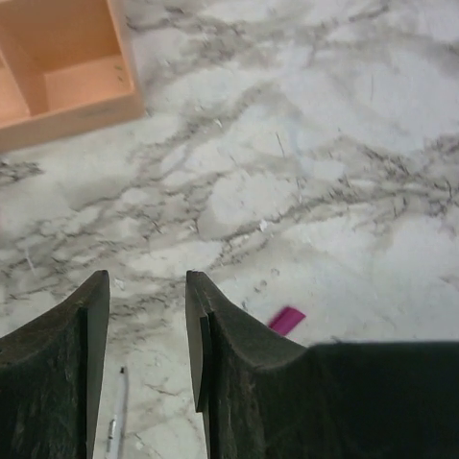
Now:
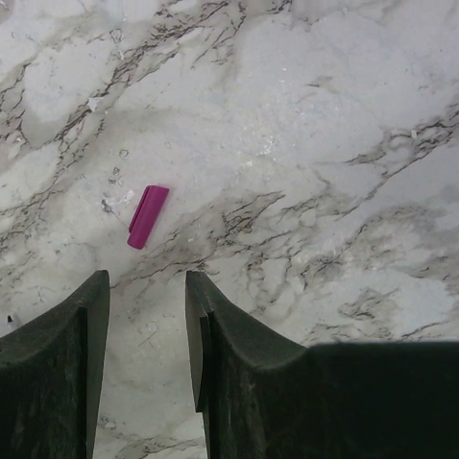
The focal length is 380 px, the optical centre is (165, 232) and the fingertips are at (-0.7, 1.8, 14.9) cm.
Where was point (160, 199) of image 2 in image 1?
[296, 321]
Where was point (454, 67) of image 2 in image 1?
out of view
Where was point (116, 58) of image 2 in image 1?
[295, 199]
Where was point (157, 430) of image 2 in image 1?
out of view
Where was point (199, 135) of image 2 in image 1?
[341, 283]
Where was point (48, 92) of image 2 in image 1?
[230, 202]
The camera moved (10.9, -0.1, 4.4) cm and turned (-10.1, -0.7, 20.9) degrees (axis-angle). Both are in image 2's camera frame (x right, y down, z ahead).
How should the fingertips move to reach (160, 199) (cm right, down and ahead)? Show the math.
Same point in image 1: (296, 321)
Lens distortion: small
With the camera's turn undone = (296, 321) rotated by (10.1, 0.7, -20.9) degrees = (310, 202)
Parallax in x = 310 - 160 = 150 px
Pixels from centre = 310 - 165 = 145 px
Depth = (focal length · move right - pixels from centre · move ahead) / parallax = (380 · 10.9 - 145 · 4.4) / 150 = (4142 - 638) / 150 = 3504 / 150 = 23.4 cm
Right of the camera = (x - centre x) · depth / focal length = (160 - 165) · 23.4 / 380 = -0.3 cm
Down from the camera = (y - centre y) · depth / focal length = (199 - 232) · 23.4 / 380 = -2.0 cm
Offset = (right, down, depth) - fingertips = (-0.3, -2.0, 23.4) - (-0.7, 1.8, 14.9) = (0.4, -3.8, 8.5) cm
Between the fingers? no
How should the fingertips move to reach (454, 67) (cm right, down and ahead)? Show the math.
Same point in image 1: out of view, so can't triangulate
Estimated depth ≈ 20.5 cm
Right of the camera ≈ 15.9 cm
Down from the camera ≈ -9.0 cm
Offset = (right, down, depth) - fingertips = (15.9, -9.0, 20.5) - (-0.7, 1.8, 14.9) = (16.6, -10.8, 5.6) cm
Between the fingers? no
